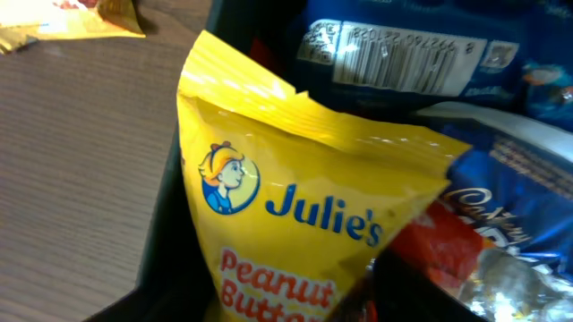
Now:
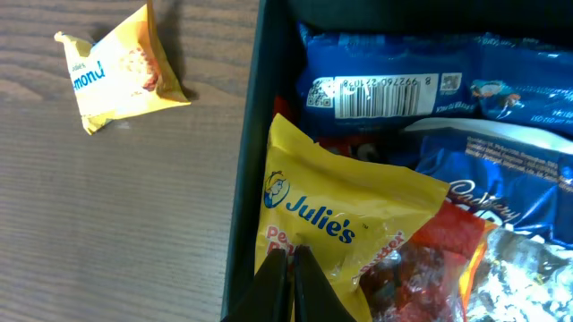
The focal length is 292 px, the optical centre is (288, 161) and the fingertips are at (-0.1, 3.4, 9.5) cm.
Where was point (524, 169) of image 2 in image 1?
[552, 186]
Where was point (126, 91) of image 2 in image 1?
[53, 0]
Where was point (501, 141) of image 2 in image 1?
[533, 148]
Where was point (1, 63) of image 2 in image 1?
out of view
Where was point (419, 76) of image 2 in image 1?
[460, 39]
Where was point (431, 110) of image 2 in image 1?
[460, 91]
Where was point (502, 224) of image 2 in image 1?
[505, 246]
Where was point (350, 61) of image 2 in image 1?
[370, 3]
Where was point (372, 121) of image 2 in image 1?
[380, 93]
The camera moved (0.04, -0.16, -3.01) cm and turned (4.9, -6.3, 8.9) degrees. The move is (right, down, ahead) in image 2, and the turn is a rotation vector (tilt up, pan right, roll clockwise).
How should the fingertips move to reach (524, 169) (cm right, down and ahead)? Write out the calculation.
Match in image 1: (552, 186)
Lens distortion: small
Without the rotation = (552, 186) rotated by (-4.9, 6.3, -8.9) degrees = (622, 167)
Disparity in x = 622 − 524 = 98 px
Pixels from centre = 622 − 288 = 334 px
Depth = (focal length × move right − pixels from centre × move ahead) ÷ disparity = (292 × 0.04 − 334 × (-3.01)) ÷ 98 = (11.68 − (-1005.34)) ÷ 98 = 1017.02 ÷ 98 = 10.4 cm
Right of the camera = (x − centre x) × depth ÷ focal length = (524 − 288) × 10.4 ÷ 292 = 8.4 cm
Down from the camera = (y − centre y) × depth ÷ focal length = (169 − 161) × 10.4 ÷ 292 = 0.3 cm
Offset = (right, down, depth) − fingertips = (8.4, 0.3, 10.4) − (-0.1, 3.4, 9.5) = (8.5, -3.1, 0.9) cm
Between the fingers? no
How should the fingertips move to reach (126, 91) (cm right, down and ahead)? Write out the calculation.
Match in image 1: (53, 0)
Lens distortion: small
Without the rotation = (53, 0) rotated by (-4.9, 6.3, -8.9) degrees = (91, 73)
Disparity in x = 91 − 126 = -35 px
Pixels from centre = 91 − 288 = -197 px
Depth = (focal length × move right − pixels from centre × move ahead) ÷ disparity = (292 × 0.04 − (-197) × (-3.01)) ÷ (-35) = (11.68 − 592.97) ÷ (-35) = -581.29 ÷ (-35) = 16.6 cm
Right of the camera = (x − centre x) × depth ÷ focal length = (126 − 288) × 16.6 ÷ 292 = -9.2 cm
Down from the camera = (y − centre y) × depth ÷ focal length = (91 − 161) × 16.6 ÷ 292 = -4.0 cm
Offset = (right, down, depth) − fingertips = (-9.2, -4.0, 16.6) − (-0.1, 3.4, 9.5) = (-9.1, -7.4, 7.1) cm
Between the fingers? no
